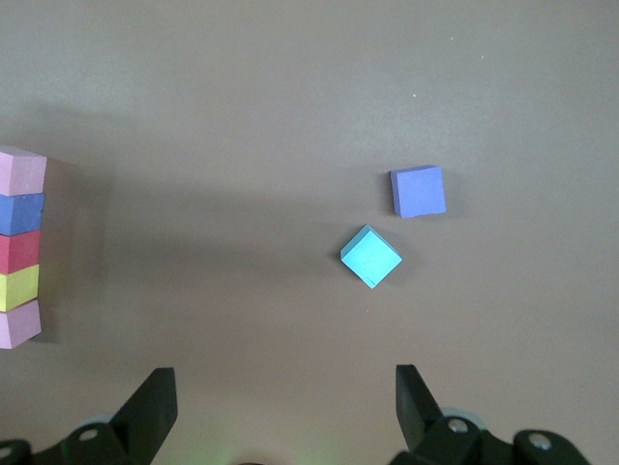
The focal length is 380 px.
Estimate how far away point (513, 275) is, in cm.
56.4
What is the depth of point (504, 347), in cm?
58.5
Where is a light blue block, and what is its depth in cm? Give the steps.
Location: (368, 254)
Endpoints: (355, 272), (385, 241)
Size in pixels = √((385 − 355)² + (272 − 241)²) = 43 px
Real size ≈ 6.0 cm
Depth = focal length × real size / size in pixels = 380 × 6.0 / 43 = 53.0 cm
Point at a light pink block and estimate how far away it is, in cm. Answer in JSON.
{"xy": [20, 324], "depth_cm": 59.2}
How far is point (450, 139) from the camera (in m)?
0.534
